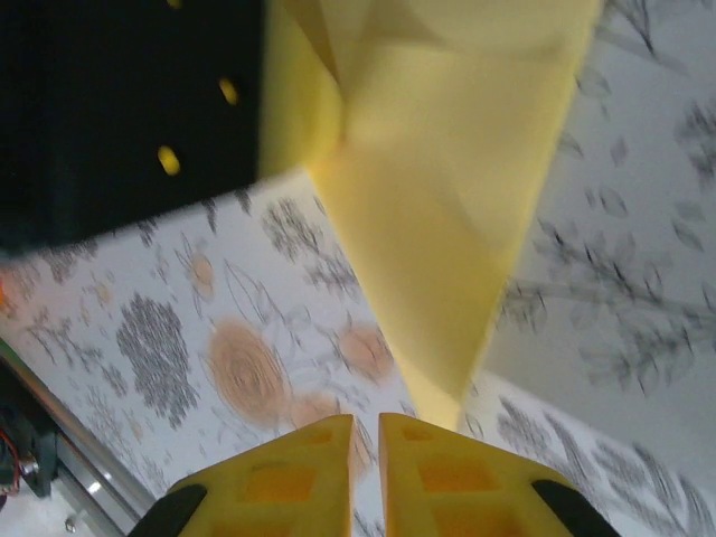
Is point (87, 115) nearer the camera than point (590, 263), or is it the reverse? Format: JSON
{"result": "point (87, 115)"}

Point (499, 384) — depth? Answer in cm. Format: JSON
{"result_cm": 10.9}

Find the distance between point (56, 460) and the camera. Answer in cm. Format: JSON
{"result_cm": 30.0}

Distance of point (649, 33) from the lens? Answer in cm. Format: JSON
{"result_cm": 7.8}

